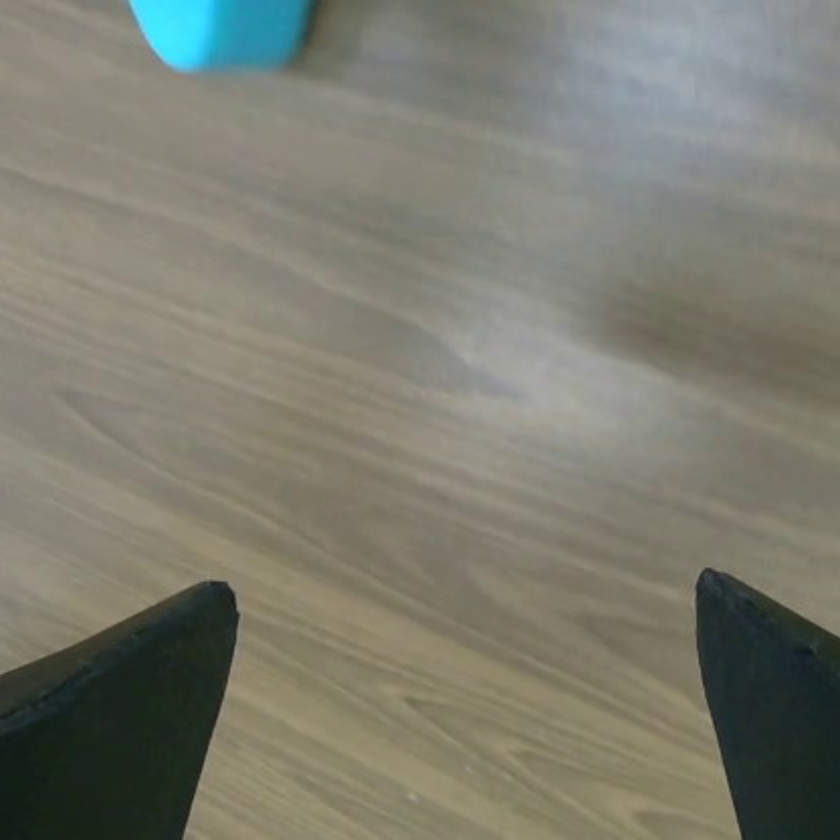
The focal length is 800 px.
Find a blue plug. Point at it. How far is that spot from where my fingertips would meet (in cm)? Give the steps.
Where the fingertips would meet: at (462, 594), depth ≈ 14.9 cm
Blue plug: at (196, 35), depth ≈ 18.4 cm
Ahead = object depth - fingertip depth = 18.4 - 14.9 = 3.5 cm
Right of the fingertips ≈ -6.3 cm
Down from the fingertips ≈ -12.5 cm
Total distance = √(ahead² + right² + down²) = √(3.5² + (-6.3)² + (-12.5)²) = 14.4 cm
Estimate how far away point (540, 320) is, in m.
0.21
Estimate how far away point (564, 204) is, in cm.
19.9
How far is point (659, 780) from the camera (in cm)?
26.0
